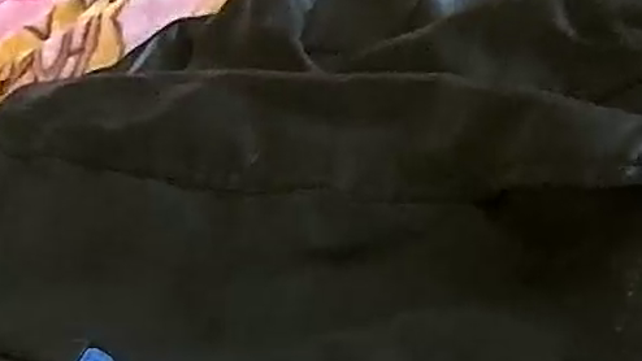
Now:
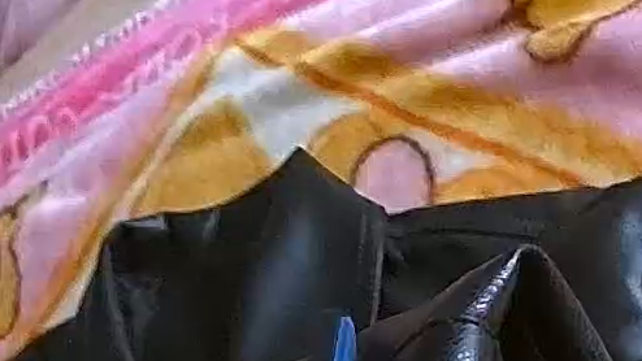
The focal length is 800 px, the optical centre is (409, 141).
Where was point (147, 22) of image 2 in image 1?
out of view
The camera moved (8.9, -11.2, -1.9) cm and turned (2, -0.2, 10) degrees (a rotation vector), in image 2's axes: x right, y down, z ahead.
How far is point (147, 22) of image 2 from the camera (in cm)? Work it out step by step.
Match in image 1: out of view, so can't triangulate
Estimated depth ≈ 74.6 cm
